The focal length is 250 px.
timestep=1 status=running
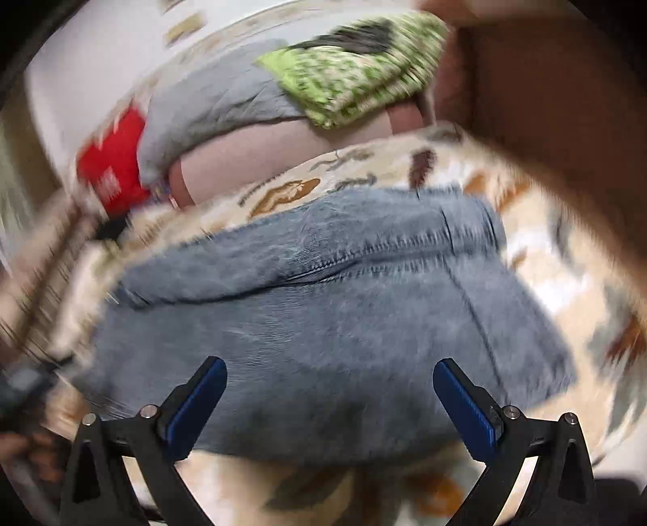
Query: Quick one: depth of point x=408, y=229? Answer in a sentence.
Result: From the lens, point x=408, y=229 is about 22.0 cm away.
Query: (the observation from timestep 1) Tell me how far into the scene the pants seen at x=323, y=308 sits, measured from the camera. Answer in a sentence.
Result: The range from the camera to the pants seen at x=323, y=308 is 21.9 cm.
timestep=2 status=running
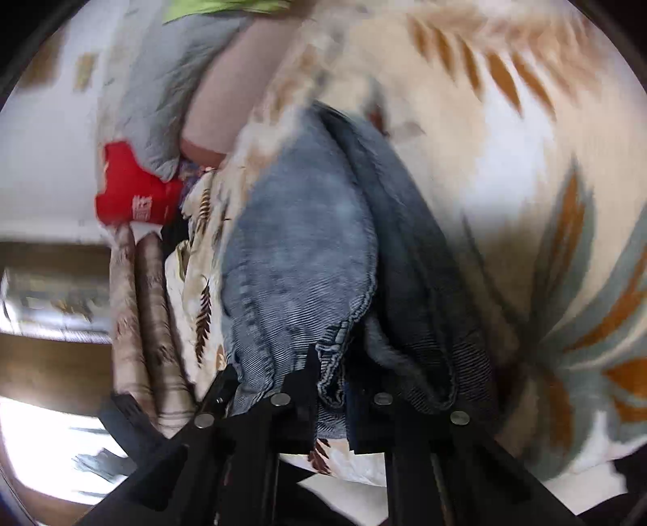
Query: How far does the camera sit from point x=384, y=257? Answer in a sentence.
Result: Seen from the camera, point x=384, y=257 lies at a depth of 11.5 cm.
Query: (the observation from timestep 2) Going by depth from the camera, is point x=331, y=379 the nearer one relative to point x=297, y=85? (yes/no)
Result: yes
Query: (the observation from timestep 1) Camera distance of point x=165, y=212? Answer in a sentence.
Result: The depth of point x=165, y=212 is 65.9 cm.
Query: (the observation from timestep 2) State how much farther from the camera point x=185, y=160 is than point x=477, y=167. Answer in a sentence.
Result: Taking point x=477, y=167 as the reference, point x=185, y=160 is farther away by 54.4 cm.
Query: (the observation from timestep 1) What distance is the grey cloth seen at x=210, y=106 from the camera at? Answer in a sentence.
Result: The range from the camera to the grey cloth seen at x=210, y=106 is 50.4 cm.
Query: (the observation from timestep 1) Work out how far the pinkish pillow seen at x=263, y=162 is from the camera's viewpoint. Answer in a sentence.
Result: The distance between the lens and the pinkish pillow seen at x=263, y=162 is 61.4 cm.
